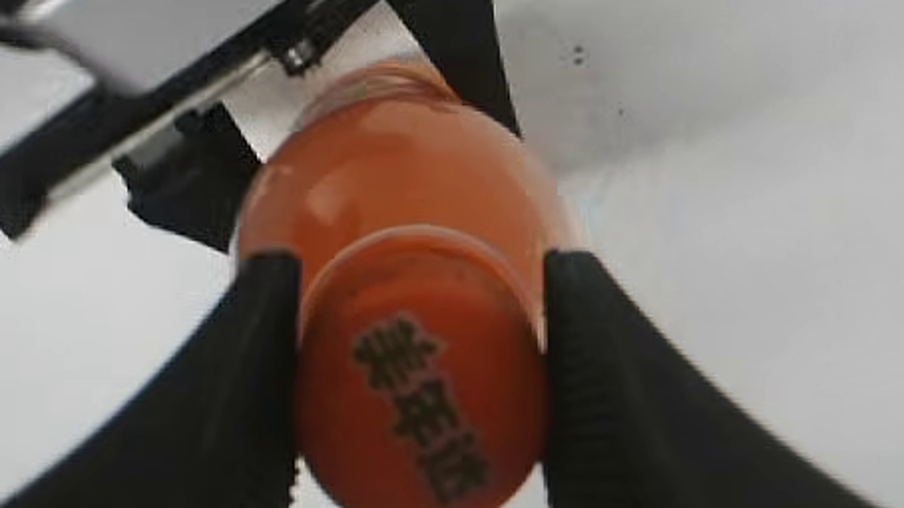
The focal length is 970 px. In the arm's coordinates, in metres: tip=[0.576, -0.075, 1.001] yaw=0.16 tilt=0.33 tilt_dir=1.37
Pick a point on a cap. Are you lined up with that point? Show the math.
Cap: at (421, 413)
Spot straight below the gripper: (425, 331)
Offset right in the image ≈ -0.002 m
Offset up in the image ≈ -0.006 m
Image right, in the arm's axes = (cos(yaw), sin(yaw)) = (cos(0.16), sin(0.16)) = (0.987, 0.159)
Image up, in the arm's axes = (-sin(yaw), cos(yaw)) = (-0.159, 0.987)
Move = offset right × image right + offset up × image up = -0.002 × (0.987, 0.159) + (-0.006) × (-0.159, 0.987) = (-0.001, -0.006) m
New position = tip + move = (0.576, -0.075) + (-0.001, -0.006) = (0.575, -0.081) m
Length of the move = √((-0.001)² + (-0.006)²) = 0.006 m
Lined up (within 0.02 m)? 0.006 < 0.02, so yes
